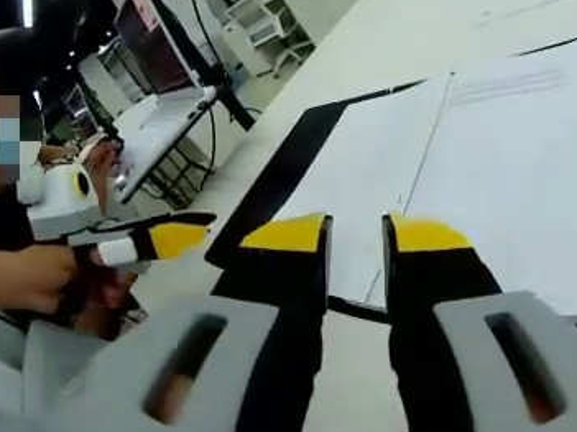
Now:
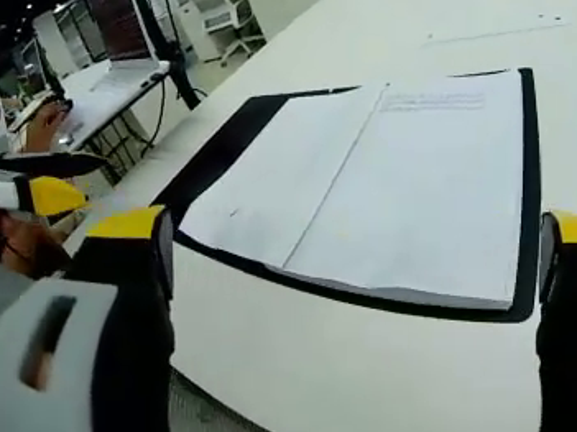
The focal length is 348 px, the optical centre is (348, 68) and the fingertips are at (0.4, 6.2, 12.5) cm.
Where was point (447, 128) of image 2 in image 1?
[528, 114]
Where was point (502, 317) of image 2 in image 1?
out of view
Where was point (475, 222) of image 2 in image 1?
out of view
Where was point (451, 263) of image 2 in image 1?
[555, 274]
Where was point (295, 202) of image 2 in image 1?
[371, 222]
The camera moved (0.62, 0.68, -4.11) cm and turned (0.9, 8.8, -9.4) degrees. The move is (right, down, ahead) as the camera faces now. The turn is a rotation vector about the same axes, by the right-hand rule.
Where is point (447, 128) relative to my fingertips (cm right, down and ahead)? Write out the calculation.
Match in image 1: (528, 114)
Lens distortion: too large to triangulate
Depth by eye ≈ 35.6 cm
Right of the camera ≈ 10.6 cm
Down from the camera ≈ 6.5 cm
Offset = (right, down, depth) - fingertips = (10.6, 6.5, 35.6) - (0.4, 6.2, 12.5) = (10.2, 0.3, 23.1) cm
Would the fingertips close on that exact spot? no
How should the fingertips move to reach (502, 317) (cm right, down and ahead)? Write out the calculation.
Match in image 1: out of view, so can't triangulate
Depth by eye ≈ 16.9 cm
Right of the camera ≈ 10.1 cm
Down from the camera ≈ 16.5 cm
Offset = (right, down, depth) - fingertips = (10.1, 16.5, 16.9) - (0.4, 6.2, 12.5) = (9.7, 10.3, 4.4) cm
Would the fingertips close on that exact spot? no
